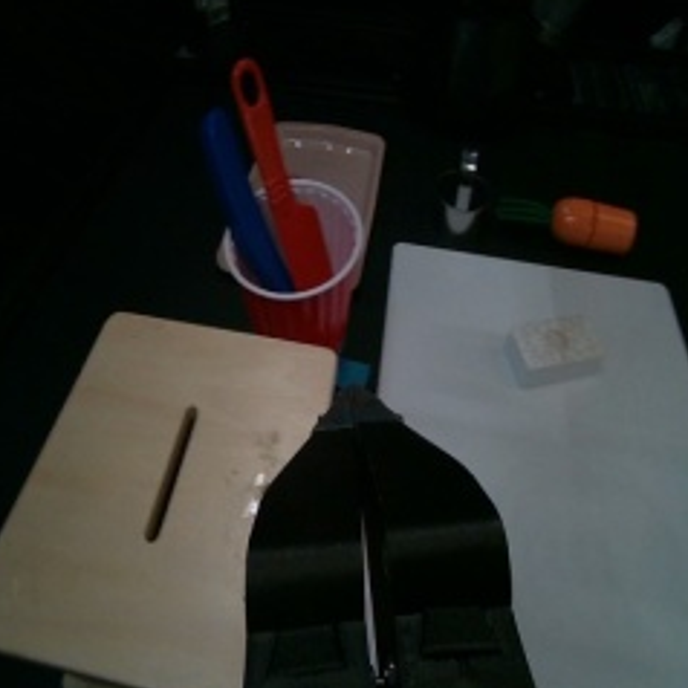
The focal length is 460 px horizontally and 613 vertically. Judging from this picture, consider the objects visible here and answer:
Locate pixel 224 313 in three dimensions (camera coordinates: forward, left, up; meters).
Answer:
(0.455, 0.120, 0.023)

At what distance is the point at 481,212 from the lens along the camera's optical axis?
1.653 feet

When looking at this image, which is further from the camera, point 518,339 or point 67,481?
point 518,339

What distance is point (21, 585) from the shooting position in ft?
0.664

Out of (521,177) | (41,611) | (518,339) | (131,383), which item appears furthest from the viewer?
(521,177)

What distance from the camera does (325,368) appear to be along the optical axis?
269 mm

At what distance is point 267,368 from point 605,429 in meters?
0.289

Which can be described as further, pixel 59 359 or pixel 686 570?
pixel 59 359

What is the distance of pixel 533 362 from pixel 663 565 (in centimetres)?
14.2

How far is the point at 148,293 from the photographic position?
471 mm

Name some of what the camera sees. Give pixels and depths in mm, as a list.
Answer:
- red utensil (313, 244): 399 mm

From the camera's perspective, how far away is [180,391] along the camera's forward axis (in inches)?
10.13

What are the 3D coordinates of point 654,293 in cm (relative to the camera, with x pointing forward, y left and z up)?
(45.9, -31.7, 3.9)

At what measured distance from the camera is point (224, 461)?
235 millimetres

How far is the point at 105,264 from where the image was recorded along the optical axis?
1.616ft

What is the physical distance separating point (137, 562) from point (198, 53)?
68.6 cm

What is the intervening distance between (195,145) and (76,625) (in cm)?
51.2

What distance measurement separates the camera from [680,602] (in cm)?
30.9
